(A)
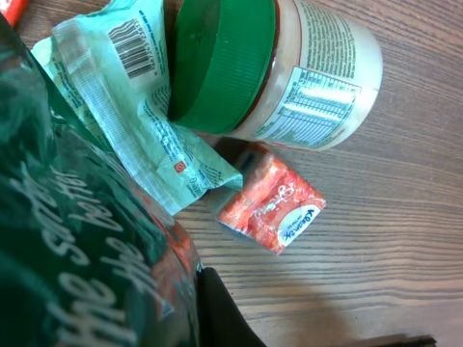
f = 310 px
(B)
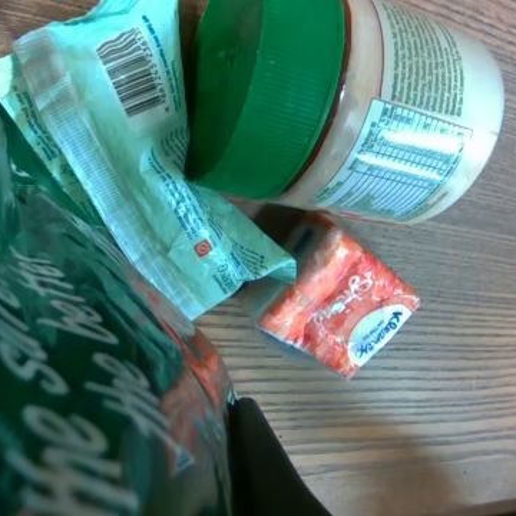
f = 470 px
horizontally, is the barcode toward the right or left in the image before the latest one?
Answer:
left
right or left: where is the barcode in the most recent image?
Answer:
left
